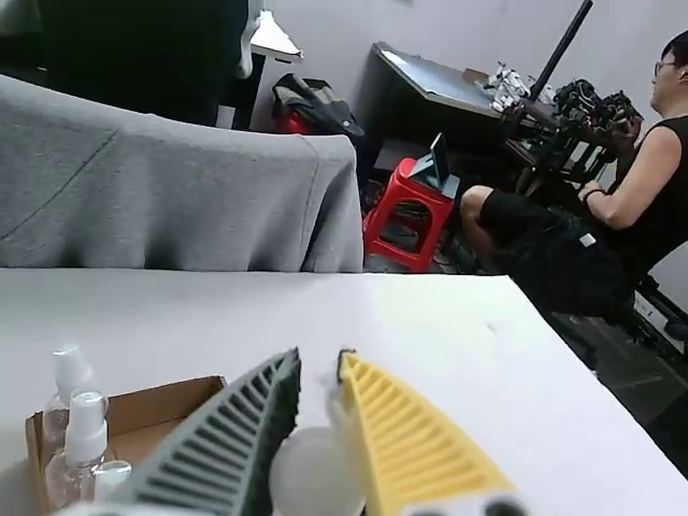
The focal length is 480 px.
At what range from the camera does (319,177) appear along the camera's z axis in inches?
23.14

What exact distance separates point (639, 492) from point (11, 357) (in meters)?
0.667

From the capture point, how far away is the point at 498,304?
744 mm

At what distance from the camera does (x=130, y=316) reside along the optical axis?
533mm

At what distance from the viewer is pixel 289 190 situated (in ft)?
1.920

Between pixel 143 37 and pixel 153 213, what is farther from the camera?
pixel 143 37

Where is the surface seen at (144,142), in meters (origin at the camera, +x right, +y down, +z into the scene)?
(-0.201, -0.117, 0.486)

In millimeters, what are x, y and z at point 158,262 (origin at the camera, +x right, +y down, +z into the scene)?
(-227, 4, 588)

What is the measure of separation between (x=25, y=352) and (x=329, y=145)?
381 mm

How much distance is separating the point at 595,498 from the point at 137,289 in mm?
553

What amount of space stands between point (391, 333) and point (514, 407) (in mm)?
170

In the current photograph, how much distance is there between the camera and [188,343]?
525mm

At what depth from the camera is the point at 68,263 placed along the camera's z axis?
0.556 m

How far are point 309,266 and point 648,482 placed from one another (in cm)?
47.9

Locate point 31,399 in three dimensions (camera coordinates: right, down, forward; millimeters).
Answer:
(-276, 123, 427)

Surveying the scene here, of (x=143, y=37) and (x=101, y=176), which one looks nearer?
(x=101, y=176)

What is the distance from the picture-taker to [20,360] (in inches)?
17.96

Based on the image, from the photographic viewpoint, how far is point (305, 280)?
662mm

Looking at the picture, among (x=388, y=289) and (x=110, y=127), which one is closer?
(x=110, y=127)

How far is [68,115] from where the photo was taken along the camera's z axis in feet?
1.486

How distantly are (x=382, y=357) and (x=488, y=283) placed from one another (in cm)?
28.3
